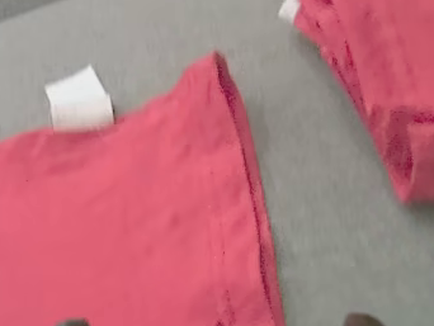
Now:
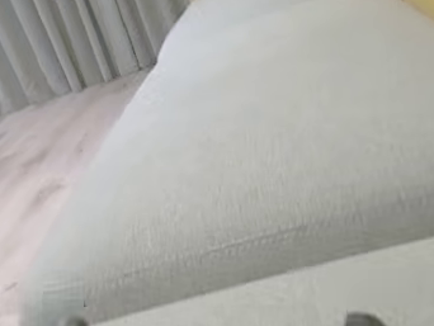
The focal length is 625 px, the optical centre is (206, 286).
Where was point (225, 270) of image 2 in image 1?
[24, 6]
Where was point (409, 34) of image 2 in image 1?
out of view
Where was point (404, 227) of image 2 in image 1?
out of view
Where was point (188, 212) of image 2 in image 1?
out of view
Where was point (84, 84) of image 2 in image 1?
out of view
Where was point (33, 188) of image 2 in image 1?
out of view
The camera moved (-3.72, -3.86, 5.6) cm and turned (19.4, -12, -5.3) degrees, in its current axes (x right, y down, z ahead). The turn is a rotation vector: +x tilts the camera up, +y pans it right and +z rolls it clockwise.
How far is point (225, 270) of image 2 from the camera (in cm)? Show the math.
Match in image 1: (24, 6)
Lens distortion: small
Without the rotation = (24, 6) rotated by (-19.4, 12, 5.3) degrees = (184, 232)
Disparity in x = 184 − 225 = -41 px
Pixels from centre = 184 − 206 = -22 px
Depth = (focal length × move right − pixels from centre × move ahead) / disparity = (625 × (-3.72) − (-22) × 5.6) / (-41) = (-2325 − (-123.2)) / (-41) = -2201.8 / (-41) = 53.7 cm
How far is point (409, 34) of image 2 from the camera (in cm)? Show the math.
Match in image 1: out of view, so can't triangulate
Estimated depth ≈ 85.4 cm
